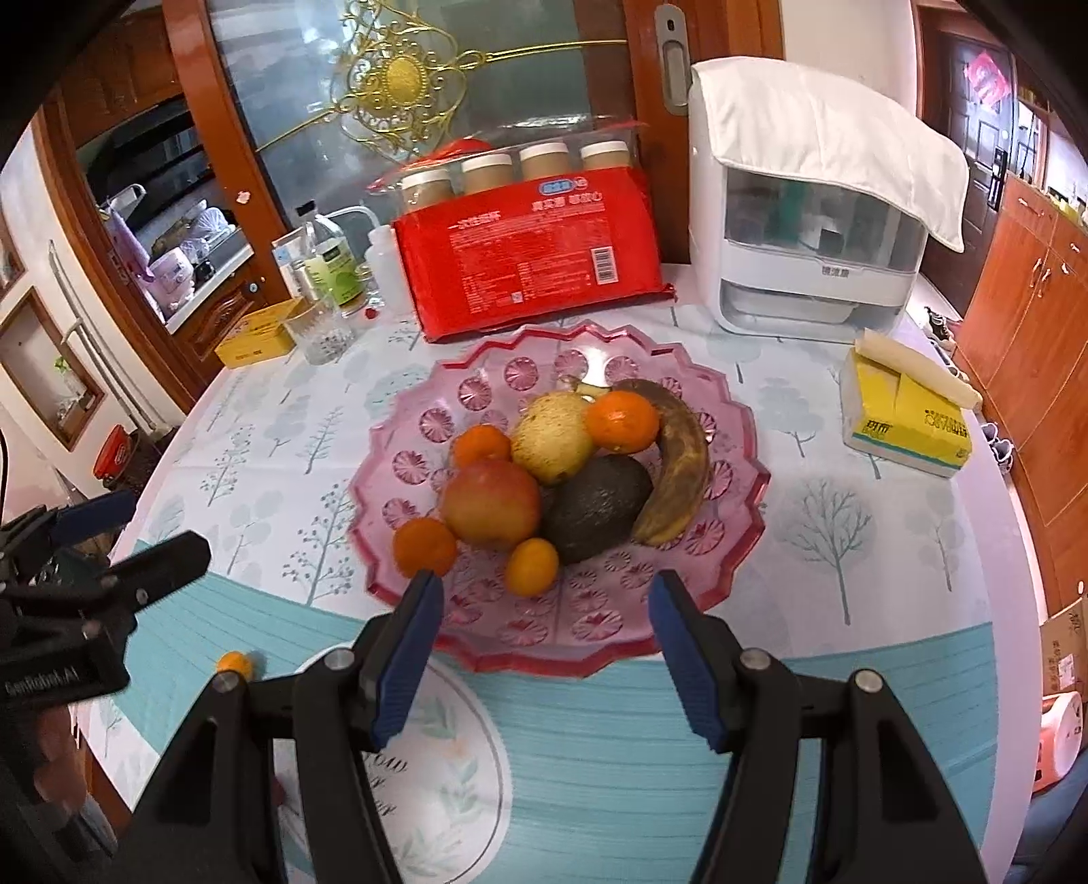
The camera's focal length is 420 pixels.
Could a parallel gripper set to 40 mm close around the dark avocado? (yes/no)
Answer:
no
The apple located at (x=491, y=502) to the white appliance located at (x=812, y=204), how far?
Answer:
approximately 386 mm
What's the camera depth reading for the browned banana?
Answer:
approximately 250 mm
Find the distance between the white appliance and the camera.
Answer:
approximately 266 mm
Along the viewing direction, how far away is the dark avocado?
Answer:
approximately 256 mm
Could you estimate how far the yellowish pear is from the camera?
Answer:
approximately 277 mm
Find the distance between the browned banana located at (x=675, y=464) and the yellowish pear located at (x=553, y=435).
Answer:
approximately 83 mm
